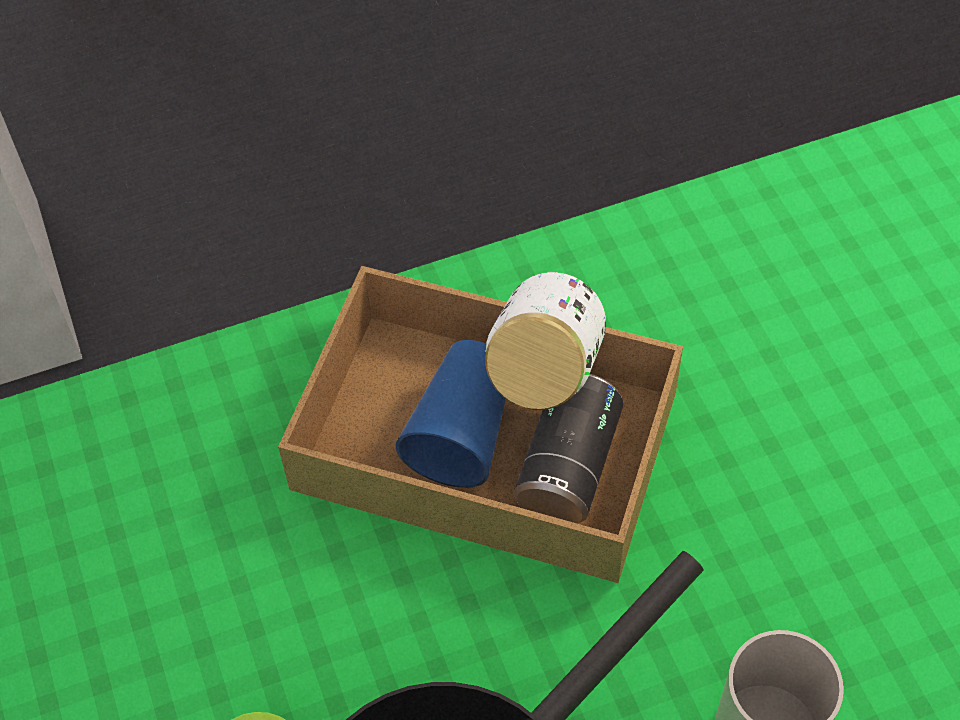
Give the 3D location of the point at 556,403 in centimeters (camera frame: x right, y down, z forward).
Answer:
(6.3, 3.6, 124.0)

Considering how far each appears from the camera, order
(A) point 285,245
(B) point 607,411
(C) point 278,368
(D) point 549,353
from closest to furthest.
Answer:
1. (D) point 549,353
2. (B) point 607,411
3. (C) point 278,368
4. (A) point 285,245

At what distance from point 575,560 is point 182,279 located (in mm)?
1511

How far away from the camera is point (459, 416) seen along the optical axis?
1.277 m

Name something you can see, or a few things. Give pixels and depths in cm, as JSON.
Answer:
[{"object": "jar", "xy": [545, 341], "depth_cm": 122.1}, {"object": "can", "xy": [570, 452], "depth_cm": 127.2}]

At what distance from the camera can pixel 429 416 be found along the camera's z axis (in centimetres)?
127.9

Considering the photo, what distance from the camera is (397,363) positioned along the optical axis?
1.405 meters

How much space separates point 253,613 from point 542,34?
1.890 m

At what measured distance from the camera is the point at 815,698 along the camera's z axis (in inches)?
46.62

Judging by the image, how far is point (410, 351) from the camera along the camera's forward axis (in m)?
1.412

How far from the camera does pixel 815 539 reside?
1.298 metres

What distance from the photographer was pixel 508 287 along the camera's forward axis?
145.4 centimetres

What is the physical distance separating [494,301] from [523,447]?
0.133 meters

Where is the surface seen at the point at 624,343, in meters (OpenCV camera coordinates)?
(0.127, -0.015, 1.336)

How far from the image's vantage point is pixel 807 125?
2789mm

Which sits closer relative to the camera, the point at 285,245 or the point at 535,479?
the point at 535,479

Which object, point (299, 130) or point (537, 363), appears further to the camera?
point (299, 130)

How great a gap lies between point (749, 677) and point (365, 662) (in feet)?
1.020
